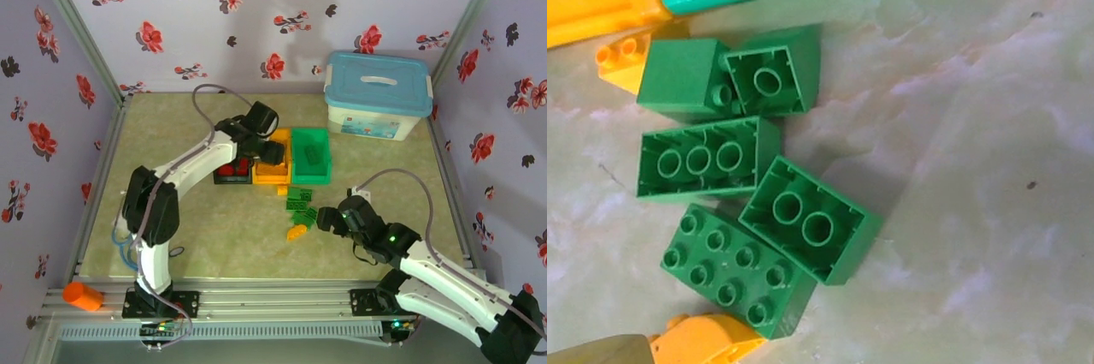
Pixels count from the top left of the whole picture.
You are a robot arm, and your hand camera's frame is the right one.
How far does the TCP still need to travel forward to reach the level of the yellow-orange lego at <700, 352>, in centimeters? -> 6.5 cm
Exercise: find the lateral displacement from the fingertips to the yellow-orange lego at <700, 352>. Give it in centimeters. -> 6.4 cm to the left
